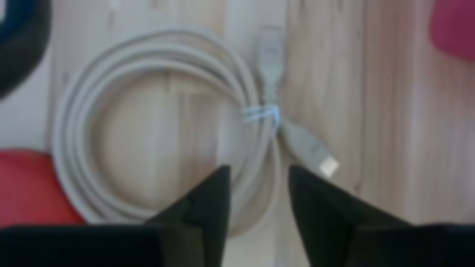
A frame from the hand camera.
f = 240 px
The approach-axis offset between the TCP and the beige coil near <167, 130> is 7.2 centimetres.
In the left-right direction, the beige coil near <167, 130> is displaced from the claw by 6.4 centimetres to the left.
